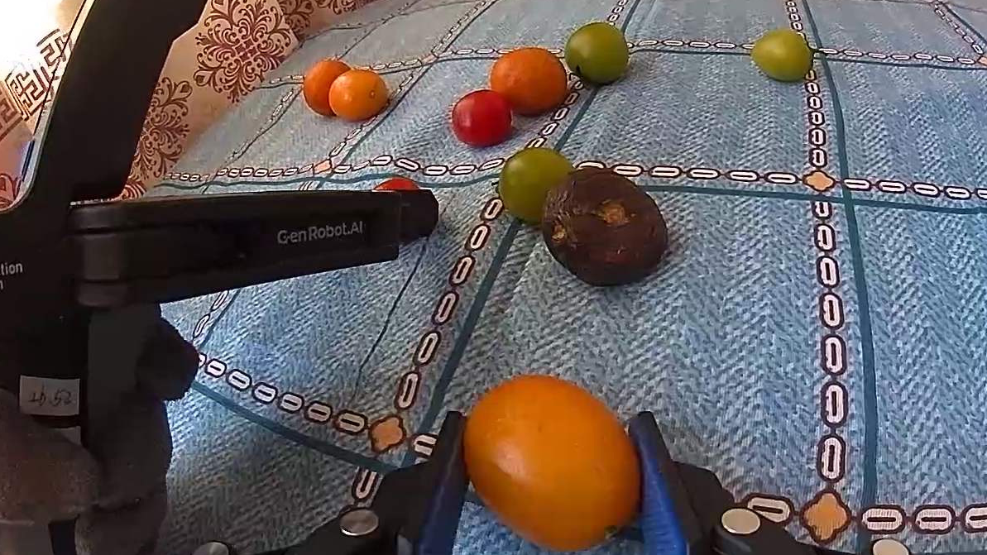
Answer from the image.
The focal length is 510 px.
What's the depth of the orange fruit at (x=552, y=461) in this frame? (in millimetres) Around 100 mm.
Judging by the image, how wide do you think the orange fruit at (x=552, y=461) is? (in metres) I'd put it at 0.036 m.
